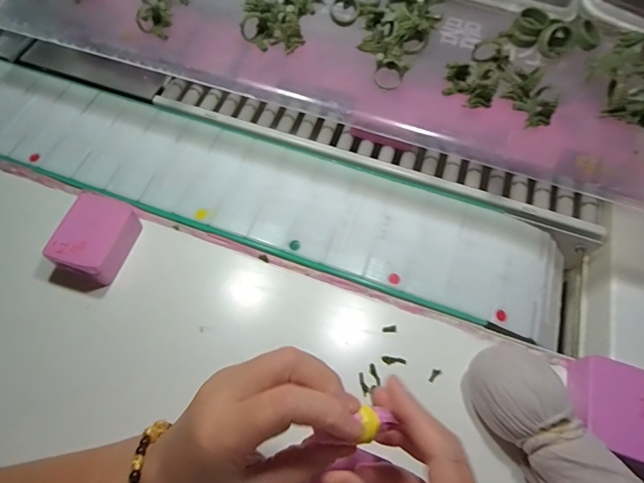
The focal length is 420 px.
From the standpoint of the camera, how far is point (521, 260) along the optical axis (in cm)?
39.8

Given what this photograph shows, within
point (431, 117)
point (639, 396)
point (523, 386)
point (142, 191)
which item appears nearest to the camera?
point (523, 386)

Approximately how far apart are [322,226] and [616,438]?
27.5 cm

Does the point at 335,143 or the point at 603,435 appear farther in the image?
the point at 335,143

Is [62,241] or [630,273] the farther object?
[630,273]

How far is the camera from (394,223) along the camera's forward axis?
407 mm

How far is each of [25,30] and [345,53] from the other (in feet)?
1.015

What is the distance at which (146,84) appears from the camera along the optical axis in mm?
493

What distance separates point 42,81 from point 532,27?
0.508 metres

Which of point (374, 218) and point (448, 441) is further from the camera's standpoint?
point (374, 218)

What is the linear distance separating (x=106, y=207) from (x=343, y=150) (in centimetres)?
24.7

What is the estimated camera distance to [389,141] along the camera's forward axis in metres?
0.459

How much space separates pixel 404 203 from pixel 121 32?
0.309 m

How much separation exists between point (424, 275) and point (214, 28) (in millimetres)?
336

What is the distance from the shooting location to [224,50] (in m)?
0.451

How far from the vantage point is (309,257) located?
38.6 cm

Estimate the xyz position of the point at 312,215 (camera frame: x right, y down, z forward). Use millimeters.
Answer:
(-10, -25, 404)

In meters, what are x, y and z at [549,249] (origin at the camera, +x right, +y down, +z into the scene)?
(0.219, 0.008, 0.421)

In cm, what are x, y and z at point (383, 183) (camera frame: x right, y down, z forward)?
(6.1, -5.8, 42.7)

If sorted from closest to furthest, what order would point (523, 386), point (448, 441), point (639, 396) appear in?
point (448, 441)
point (523, 386)
point (639, 396)

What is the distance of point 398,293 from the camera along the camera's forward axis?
382mm

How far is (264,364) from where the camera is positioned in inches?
8.63

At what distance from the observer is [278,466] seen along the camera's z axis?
0.228 m
